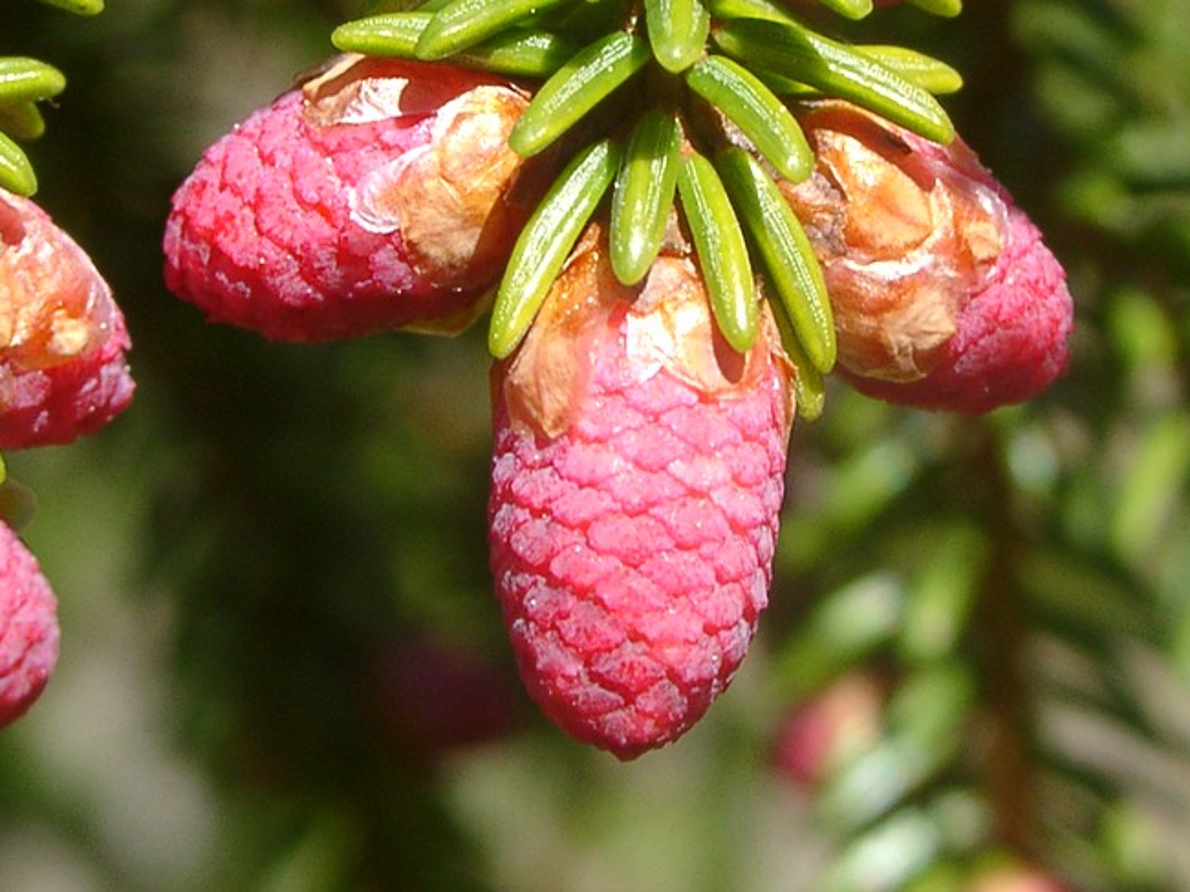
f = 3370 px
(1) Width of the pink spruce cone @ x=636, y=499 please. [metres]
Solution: 0.007 m.
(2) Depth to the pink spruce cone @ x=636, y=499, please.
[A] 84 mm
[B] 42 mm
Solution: A
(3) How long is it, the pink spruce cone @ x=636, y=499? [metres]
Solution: 0.013 m.
